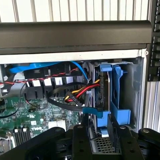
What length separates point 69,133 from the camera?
4.03 inches

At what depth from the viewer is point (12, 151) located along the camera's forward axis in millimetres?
77

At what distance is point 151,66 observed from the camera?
0.33 metres

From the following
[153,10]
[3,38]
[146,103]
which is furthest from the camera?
[146,103]

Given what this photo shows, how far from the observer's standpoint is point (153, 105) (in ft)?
1.27

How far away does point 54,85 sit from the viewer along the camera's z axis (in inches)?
10.09

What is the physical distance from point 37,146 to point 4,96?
0.999 feet

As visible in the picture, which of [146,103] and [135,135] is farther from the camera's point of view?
[146,103]

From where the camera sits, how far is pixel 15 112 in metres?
0.34

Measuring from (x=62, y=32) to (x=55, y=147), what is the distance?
12.6 centimetres

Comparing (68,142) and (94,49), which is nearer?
(68,142)

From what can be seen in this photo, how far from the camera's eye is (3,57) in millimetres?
166

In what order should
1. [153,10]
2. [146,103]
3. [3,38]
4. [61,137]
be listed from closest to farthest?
[61,137] < [3,38] < [153,10] < [146,103]

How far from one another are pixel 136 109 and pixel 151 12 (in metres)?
0.26

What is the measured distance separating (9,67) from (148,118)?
398 mm

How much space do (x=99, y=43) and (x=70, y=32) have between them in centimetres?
3.9

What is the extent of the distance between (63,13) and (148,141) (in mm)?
318

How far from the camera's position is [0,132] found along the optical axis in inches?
14.02

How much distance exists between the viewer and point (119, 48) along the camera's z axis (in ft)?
0.56

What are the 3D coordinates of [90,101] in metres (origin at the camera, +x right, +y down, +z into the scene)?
(0.022, 0.046, 0.277)

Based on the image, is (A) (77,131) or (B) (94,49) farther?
(B) (94,49)

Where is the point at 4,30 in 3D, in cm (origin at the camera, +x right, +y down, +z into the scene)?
(-8.9, -5.8, 15.9)

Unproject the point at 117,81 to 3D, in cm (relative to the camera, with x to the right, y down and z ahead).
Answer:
(6.5, 0.3, 22.4)
